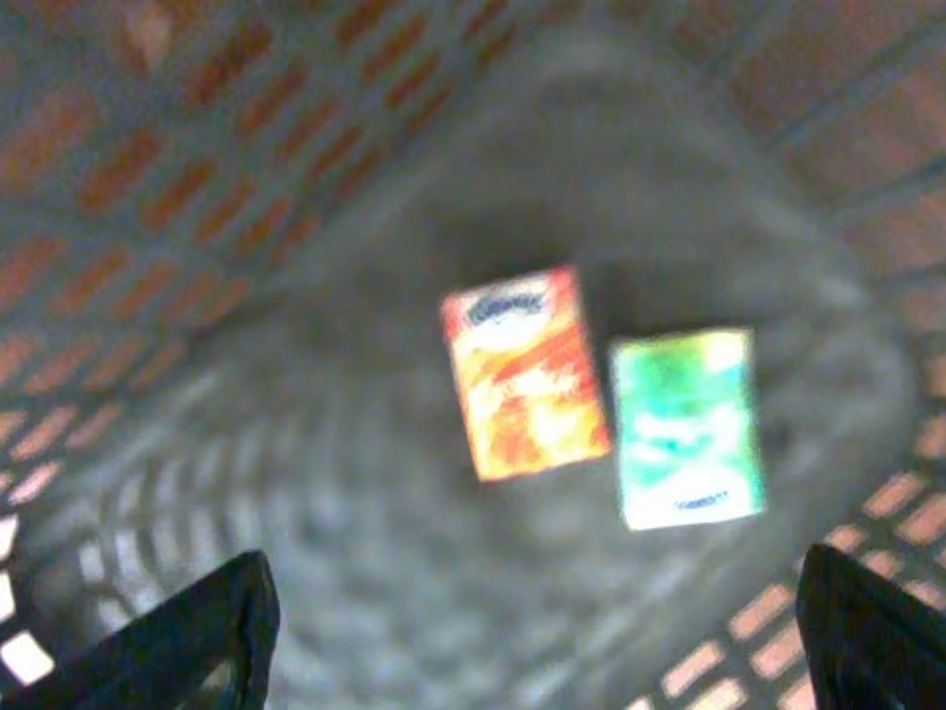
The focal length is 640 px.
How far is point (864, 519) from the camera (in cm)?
24.6
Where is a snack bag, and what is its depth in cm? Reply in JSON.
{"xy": [511, 322], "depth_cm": 23.6}
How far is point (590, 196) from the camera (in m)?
0.259
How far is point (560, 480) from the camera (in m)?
0.271
